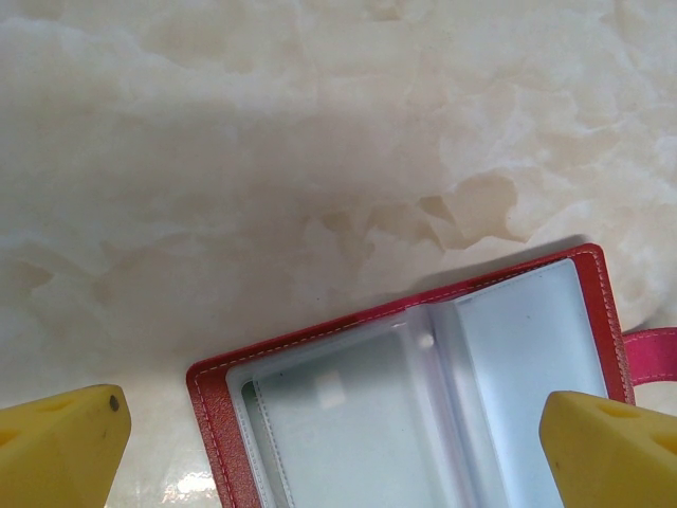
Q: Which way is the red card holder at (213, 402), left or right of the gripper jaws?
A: left
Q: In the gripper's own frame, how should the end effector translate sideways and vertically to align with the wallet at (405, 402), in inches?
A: right 1.0 and down 1.5
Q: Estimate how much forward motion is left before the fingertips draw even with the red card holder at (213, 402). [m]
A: 0.029
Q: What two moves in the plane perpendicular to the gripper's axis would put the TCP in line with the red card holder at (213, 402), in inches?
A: left 1.5 and down 1.1
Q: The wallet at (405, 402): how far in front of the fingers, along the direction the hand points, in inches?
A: 1.6
